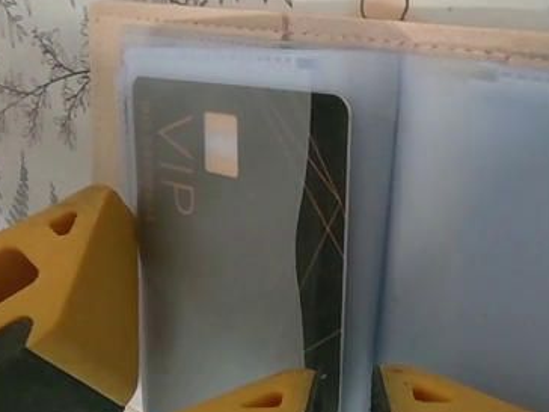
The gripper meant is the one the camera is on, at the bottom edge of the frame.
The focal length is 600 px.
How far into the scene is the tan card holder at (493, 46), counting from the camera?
around 86 mm
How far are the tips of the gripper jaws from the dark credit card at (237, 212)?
around 37 mm
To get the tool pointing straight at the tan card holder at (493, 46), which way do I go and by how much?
21 mm to the right; 51 mm up
